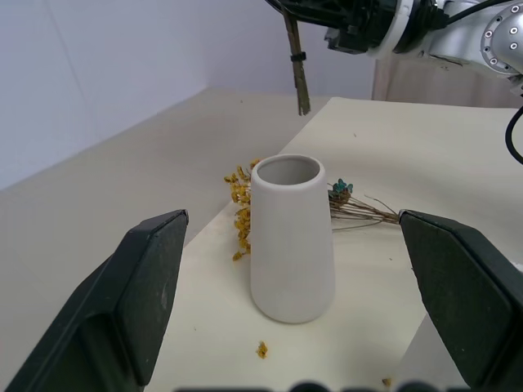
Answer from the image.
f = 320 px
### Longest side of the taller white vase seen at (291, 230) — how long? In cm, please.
approximately 14.5 cm

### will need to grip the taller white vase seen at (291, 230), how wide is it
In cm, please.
approximately 6.6 cm

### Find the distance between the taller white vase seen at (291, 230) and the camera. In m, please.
approximately 0.235 m

